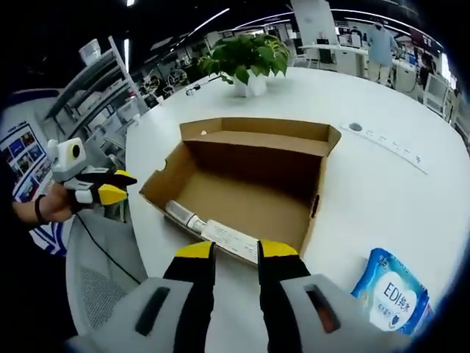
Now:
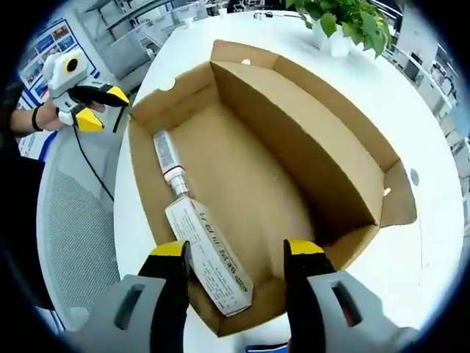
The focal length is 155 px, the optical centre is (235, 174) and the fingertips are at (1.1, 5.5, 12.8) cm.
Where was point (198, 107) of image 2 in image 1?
[187, 176]
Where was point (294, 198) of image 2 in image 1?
[277, 196]
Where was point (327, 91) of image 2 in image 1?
[267, 123]
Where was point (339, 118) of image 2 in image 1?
[283, 135]
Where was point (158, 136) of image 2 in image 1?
[169, 204]
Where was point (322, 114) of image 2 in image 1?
[272, 138]
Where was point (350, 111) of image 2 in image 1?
[285, 125]
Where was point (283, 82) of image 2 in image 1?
[234, 134]
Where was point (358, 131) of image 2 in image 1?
[297, 133]
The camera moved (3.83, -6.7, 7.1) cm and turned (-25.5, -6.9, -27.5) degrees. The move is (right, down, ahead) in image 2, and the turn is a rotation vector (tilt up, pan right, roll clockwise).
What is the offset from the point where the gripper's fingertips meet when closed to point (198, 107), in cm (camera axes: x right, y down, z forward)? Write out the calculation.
Same point in image 1: (187, 176)
Lens distortion: small
Corrected for the turn = (187, 176) rotated by (25.5, 6.9, 27.5) degrees = (224, 85)
Parallax in x = 224 − 198 = 26 px
Pixels from centre = 224 − 235 = -11 px
Depth = (focal length × move right − pixels from centre × move ahead) / parallax = (155 × 3.83 − (-11) × 7.1) / 26 = (593.65 − (-78.1)) / 26 = 671.75 / 26 = 25.8 cm
Right of the camera ≈ -6.7 cm
Down from the camera ≈ -12.1 cm
From the fingertips = (right, down, depth) − fingertips = (-6.7, -12.1, 25.8) − (1.1, 5.5, 12.8) = (-7.8, -17.6, 13.0) cm
If I closed now, would that point be between the fingertips? no
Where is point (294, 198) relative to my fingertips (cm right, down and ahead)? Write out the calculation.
Same point in image 1: (277, 196)
Lens distortion: small
Corrected for the turn = (277, 196) rotated by (25.5, 6.9, 27.5) degrees = (299, 151)
Parallax in y = 151 − 198 = -47 px
Pixels from centre = 151 − 174 = -23 px
Depth = (focal length × move down − pixels from centre × move ahead) / parallax = (155 × (-6.7) − (-23) × 7.1) / (-47) = (-1038.5 − (-163.3)) / (-47) = -875.2 / (-47) = 18.6 cm
Right of the camera ≈ 7.5 cm
Down from the camera ≈ 3.1 cm
From the fingertips = (right, down, depth) − fingertips = (7.5, 3.1, 18.6) − (1.1, 5.5, 12.8) = (6.4, -2.4, 5.8) cm
If I closed now, would that point be between the fingertips? no
